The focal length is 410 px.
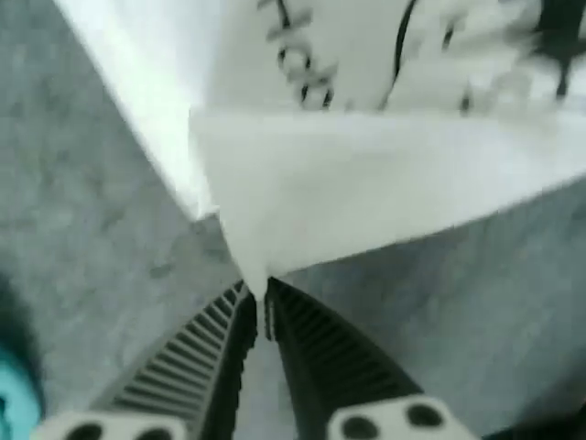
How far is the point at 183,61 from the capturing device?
0.16 meters

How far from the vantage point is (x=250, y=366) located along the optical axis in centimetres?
23.2

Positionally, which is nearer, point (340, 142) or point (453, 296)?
point (340, 142)

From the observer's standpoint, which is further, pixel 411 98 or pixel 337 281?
pixel 337 281

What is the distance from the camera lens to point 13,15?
15.2 cm

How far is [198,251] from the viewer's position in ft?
0.65

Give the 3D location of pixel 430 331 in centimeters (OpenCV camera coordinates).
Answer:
(7.4, 5.8, 22.1)

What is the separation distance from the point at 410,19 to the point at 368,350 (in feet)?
0.39

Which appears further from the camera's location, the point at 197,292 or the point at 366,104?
the point at 197,292

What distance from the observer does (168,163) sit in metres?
0.18

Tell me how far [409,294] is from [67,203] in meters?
0.17

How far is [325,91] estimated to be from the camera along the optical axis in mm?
163

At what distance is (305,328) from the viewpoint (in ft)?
0.35

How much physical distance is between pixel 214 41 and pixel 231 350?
11.5cm

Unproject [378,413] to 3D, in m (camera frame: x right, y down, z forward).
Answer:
(0.015, 0.034, 0.073)

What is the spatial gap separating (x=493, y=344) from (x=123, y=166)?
8.21 inches

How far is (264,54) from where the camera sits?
0.16 metres

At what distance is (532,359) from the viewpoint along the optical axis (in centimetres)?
23.0

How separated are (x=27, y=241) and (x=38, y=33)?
0.10 metres

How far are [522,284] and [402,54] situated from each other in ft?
0.42

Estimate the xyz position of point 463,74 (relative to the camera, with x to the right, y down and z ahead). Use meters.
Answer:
(0.066, -0.057, 0.160)
